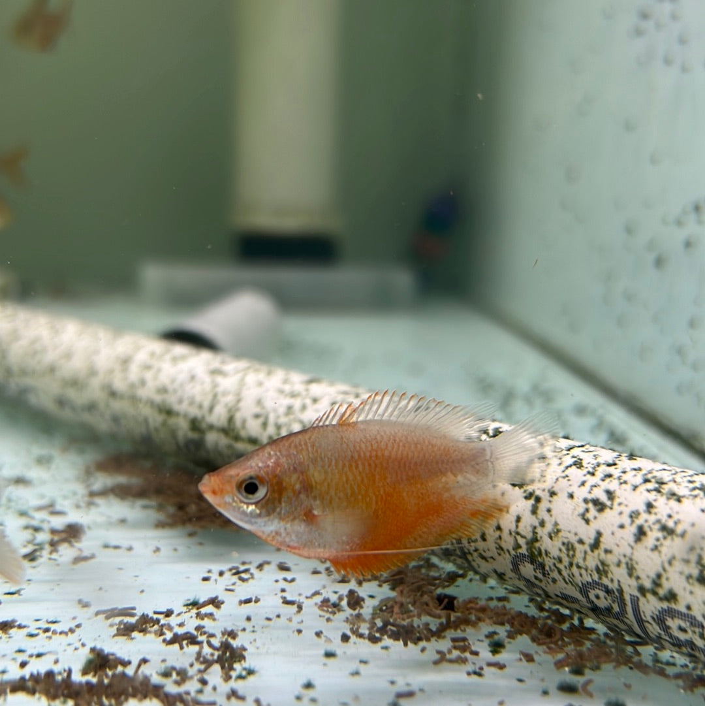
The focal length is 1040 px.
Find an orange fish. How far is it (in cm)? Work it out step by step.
Pixel: (376, 481)
Edges: (212, 504), (540, 453)
Size in pixels = √((540 - 212)² + (504 - 453)²) = 332 px
True size ≈ 4.9 cm
Distance from the camera = focal length · true size / size in pixels = 1040 · 4.9 / 332 = 15.3 cm
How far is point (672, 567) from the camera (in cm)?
15.3
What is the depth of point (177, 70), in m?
0.217
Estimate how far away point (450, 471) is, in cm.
15.5
